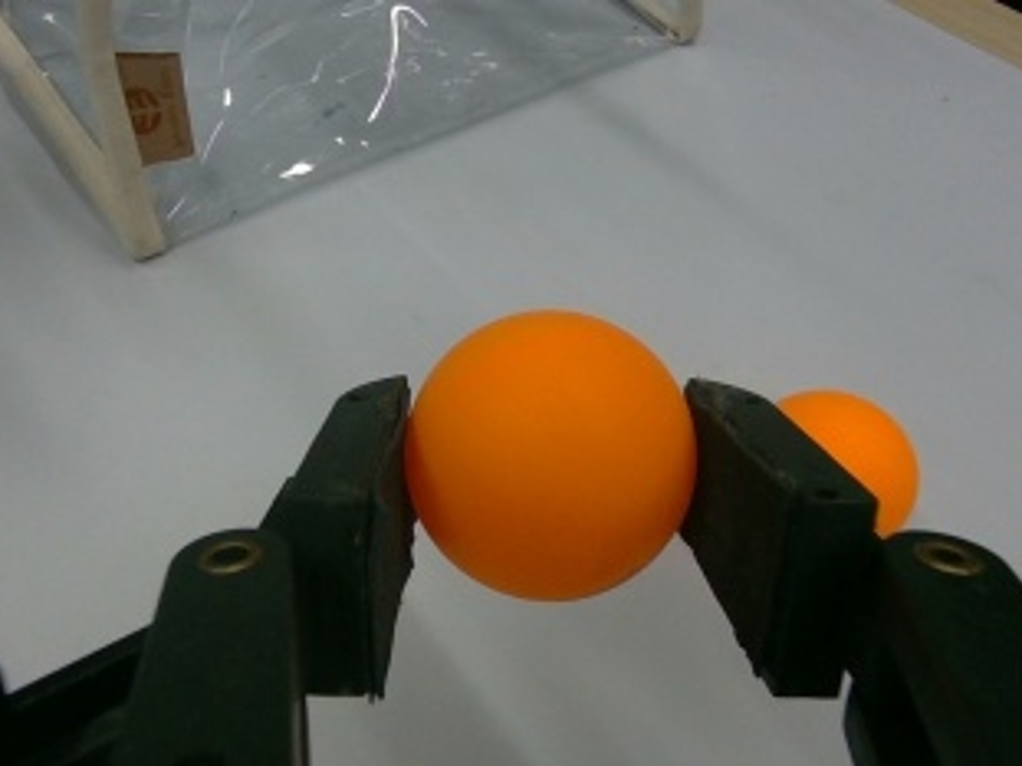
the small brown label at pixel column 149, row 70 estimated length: 3cm
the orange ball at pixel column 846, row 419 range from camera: 16cm
